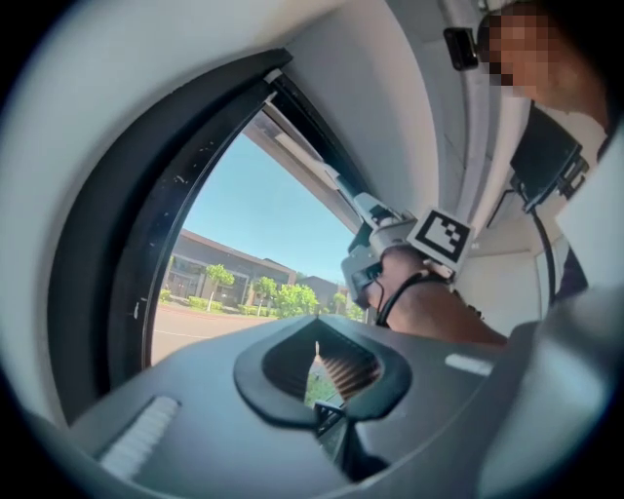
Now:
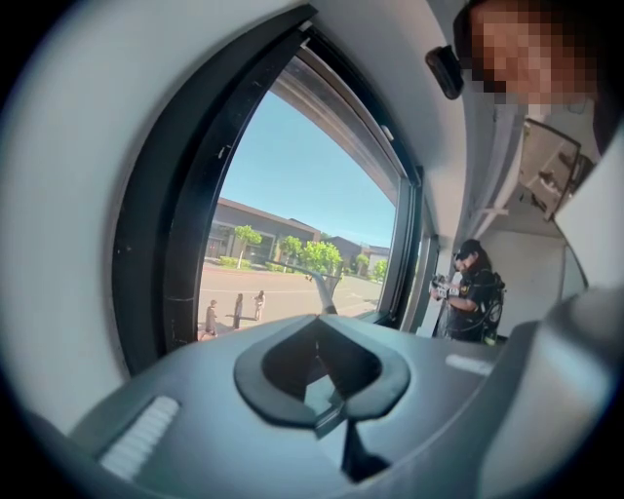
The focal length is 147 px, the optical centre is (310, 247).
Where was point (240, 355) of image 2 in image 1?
on the gripper
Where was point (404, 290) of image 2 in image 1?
hidden
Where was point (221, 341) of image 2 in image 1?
on the gripper
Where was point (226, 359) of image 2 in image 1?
on the gripper
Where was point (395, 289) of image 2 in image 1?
hidden
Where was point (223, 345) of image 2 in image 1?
on the gripper
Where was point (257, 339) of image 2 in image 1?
on the gripper
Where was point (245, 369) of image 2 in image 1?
on the gripper
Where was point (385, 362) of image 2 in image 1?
on the gripper
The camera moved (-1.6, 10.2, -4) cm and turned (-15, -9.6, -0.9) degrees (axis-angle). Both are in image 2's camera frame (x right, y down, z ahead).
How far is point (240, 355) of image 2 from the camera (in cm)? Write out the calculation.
Match in image 1: it moves with the camera, so can't triangulate
Depth by eye ≈ 5.5 cm
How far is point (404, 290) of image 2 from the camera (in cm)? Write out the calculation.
Match in image 1: hidden, so can't triangulate
Depth by eye ≈ 60.7 cm
